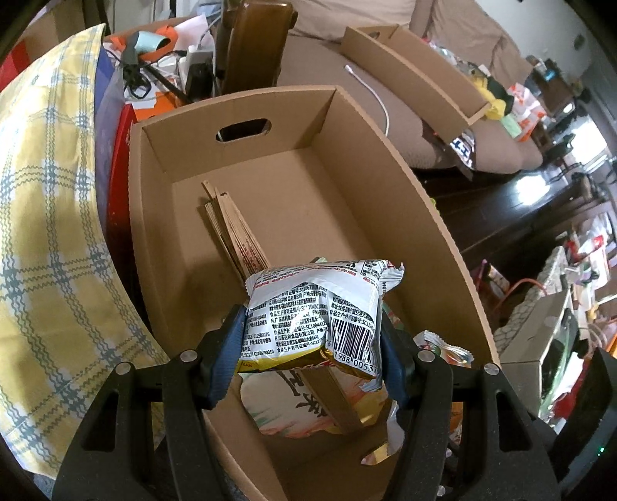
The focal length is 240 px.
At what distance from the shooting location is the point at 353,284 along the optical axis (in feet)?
0.322

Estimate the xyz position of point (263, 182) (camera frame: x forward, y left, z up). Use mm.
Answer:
(295, 56, 84)

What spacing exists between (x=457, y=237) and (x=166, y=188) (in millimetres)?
1066

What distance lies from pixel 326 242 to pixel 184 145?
20.3cm

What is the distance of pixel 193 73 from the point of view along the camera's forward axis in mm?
281

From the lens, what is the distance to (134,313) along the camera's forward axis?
0.329 feet

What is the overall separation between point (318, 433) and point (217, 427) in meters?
0.145

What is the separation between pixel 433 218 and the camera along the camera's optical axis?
0.636ft

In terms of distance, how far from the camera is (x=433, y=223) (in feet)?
0.642

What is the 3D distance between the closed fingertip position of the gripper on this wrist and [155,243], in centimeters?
12.1

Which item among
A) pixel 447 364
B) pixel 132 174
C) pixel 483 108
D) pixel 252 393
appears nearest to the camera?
pixel 447 364

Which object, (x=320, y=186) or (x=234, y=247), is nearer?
(x=234, y=247)

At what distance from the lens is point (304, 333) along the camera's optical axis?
0.090 meters

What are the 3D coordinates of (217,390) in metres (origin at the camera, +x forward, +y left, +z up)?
(0.065, 0.030, -0.047)

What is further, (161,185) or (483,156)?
(483,156)

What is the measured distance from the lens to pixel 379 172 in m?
0.236

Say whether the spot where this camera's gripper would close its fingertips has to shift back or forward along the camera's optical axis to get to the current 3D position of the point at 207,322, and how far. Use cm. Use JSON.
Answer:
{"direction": "forward", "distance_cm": 8.7}

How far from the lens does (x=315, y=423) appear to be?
0.203 meters

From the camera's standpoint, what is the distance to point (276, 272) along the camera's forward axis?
115 millimetres

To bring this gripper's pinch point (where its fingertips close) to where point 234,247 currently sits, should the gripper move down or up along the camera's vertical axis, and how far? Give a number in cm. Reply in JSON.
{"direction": "up", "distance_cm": 3.6}

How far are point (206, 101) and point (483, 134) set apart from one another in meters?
0.805

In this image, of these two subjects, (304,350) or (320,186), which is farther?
(320,186)

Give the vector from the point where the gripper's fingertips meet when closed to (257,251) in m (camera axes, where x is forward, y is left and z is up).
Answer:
(0.119, 0.052, 0.031)

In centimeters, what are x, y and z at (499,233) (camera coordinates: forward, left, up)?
(103.1, -110.8, 8.5)

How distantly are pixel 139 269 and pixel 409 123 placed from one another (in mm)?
524

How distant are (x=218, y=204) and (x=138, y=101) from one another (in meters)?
0.315

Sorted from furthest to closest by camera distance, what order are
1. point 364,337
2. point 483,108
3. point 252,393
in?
point 483,108, point 252,393, point 364,337
